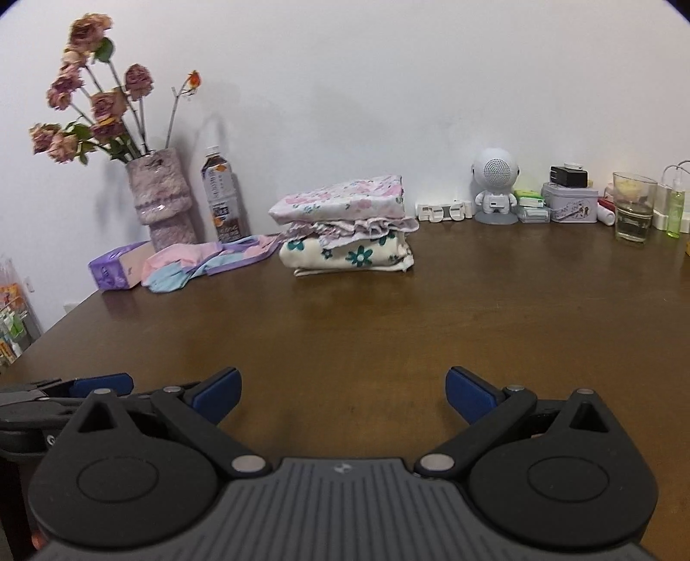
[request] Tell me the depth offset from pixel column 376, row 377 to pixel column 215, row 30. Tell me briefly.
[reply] Pixel column 215, row 30 sits 24.5 cm further back.
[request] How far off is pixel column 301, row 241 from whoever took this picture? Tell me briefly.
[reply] Roughly 41.3 cm.
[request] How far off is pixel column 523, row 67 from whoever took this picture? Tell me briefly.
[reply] Roughly 42.7 cm from the viewpoint.
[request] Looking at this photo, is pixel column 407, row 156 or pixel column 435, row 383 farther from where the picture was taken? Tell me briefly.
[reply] Farther: pixel column 407, row 156
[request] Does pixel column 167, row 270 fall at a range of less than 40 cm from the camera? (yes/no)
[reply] No
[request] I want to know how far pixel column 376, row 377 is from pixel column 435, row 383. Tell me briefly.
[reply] Straight line: 4.6 cm.
